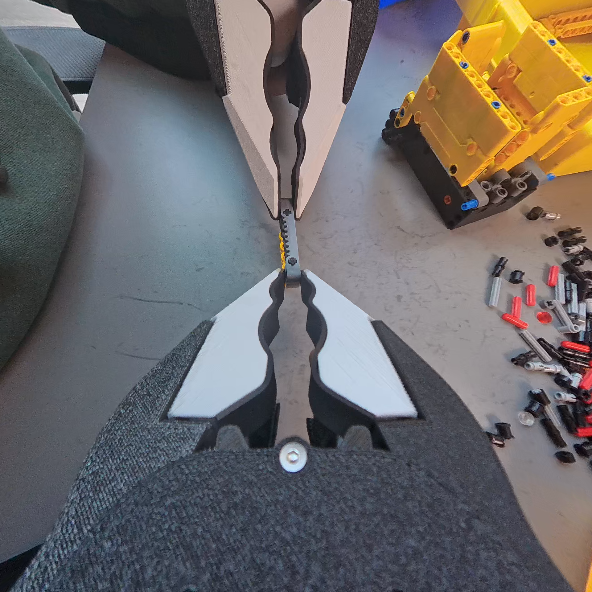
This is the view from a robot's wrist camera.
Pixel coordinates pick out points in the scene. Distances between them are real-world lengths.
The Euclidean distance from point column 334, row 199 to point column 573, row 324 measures 18.6 cm.
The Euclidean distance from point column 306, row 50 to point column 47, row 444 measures 25.5 cm.
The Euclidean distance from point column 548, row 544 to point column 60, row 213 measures 35.5 cm.
